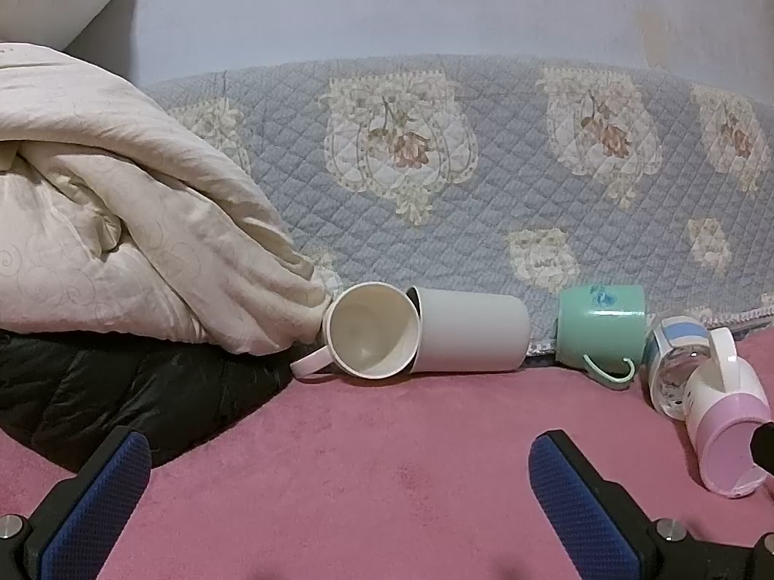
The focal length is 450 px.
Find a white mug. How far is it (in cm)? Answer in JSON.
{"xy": [372, 332], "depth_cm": 39.1}
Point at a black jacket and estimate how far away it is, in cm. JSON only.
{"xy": [104, 389], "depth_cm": 26.1}
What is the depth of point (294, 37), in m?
0.585
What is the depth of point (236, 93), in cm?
54.4
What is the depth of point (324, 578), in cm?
17.8
